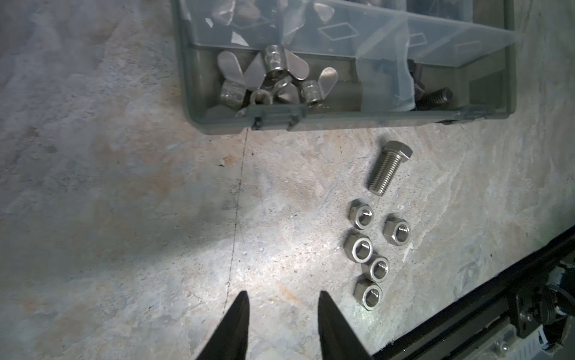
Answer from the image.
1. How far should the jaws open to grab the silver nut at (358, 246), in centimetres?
About 2.8 cm.
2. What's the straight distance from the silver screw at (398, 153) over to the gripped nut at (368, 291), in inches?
Roughly 5.1 in in a straight line.
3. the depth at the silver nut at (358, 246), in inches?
Looks like 7.9 in.
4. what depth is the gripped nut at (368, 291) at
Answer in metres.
Close to 0.203 m.
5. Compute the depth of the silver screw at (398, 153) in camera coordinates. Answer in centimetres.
It's roughly 19.2 cm from the lens.
